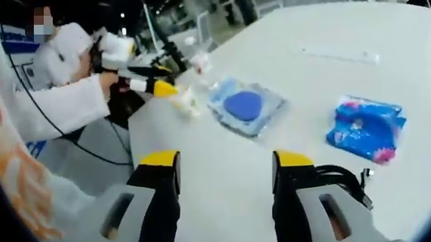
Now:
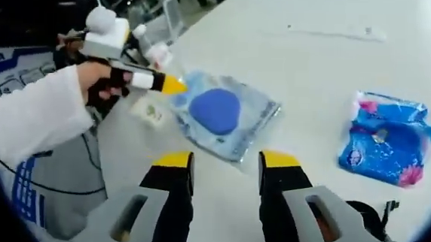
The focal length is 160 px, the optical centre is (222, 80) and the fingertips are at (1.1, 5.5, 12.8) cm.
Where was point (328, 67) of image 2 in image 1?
[327, 79]
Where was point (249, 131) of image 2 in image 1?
[267, 117]
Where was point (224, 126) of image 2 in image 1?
[249, 115]
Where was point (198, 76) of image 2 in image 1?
[231, 81]
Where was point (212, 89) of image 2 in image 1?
[242, 91]
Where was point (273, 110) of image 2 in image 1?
[285, 105]
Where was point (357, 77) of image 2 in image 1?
[347, 86]
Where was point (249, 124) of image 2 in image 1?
[268, 113]
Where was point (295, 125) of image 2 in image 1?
[298, 115]
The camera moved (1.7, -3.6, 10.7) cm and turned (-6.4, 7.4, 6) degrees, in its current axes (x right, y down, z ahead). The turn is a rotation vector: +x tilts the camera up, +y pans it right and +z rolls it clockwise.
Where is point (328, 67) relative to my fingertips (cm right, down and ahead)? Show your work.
Same point in image 1: (327, 79)
Lens distortion: too large to triangulate
Estimated depth ≈ 21.8 cm
Right of the camera ≈ 17.3 cm
Down from the camera ≈ -2.1 cm
From the fingertips = (right, down, depth) - fingertips = (17.3, -2.1, 21.8) - (1.1, 5.5, 12.8) = (16.2, -7.6, 9.0) cm
Is that point where the fingertips would close? no
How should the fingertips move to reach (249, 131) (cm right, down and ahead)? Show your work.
Same point in image 1: (267, 117)
Lens distortion: small
Without the rotation = (267, 117) rotated by (6.4, -7.4, -6) degrees = (247, 94)
Parallax in y = 94 - 131 = -37 px
Pixels from centre = 94 - 80 = 14 px
Depth = (focal length * move down - pixels from centre * move ahead) / parallax = (160 * (-3.6) - 14 * 10.7) / (-37) = (-576 - 149.8) / (-37) = -725.8 / (-37) = 19.6 cm
Right of the camera ≈ 3.4 cm
Down from the camera ≈ 6.5 cm
From the fingertips = (right, down, depth) - fingertips = (3.4, 6.5, 19.6) - (1.1, 5.5, 12.8) = (2.3, 1.0, 6.8) cm
Is that point where the fingertips would close? no
